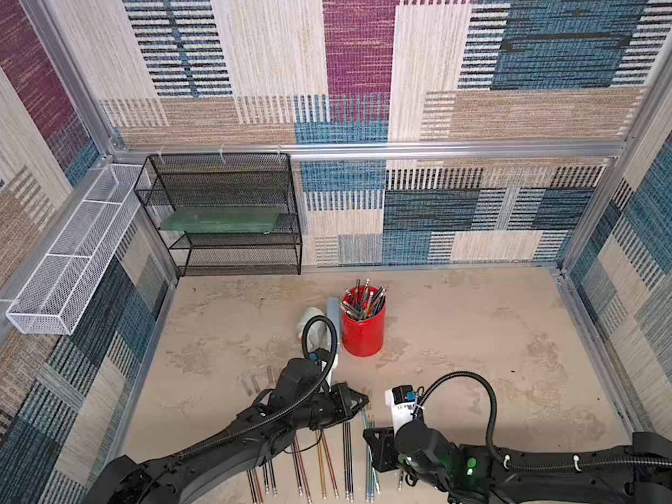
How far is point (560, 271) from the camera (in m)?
1.248
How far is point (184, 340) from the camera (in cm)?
108.6
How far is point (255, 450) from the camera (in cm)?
58.4
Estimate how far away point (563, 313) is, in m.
1.129
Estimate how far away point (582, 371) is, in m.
1.013
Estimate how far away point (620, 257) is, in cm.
102.5
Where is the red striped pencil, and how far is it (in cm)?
(259, 494), 83.1 cm
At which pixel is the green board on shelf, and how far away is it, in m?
(183, 219), 1.001 m
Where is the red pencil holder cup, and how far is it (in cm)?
(363, 306), 96.4 cm
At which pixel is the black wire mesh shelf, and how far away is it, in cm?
(217, 215), 99.4 cm
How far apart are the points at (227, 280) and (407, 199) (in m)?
0.569
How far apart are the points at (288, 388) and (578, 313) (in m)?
0.906
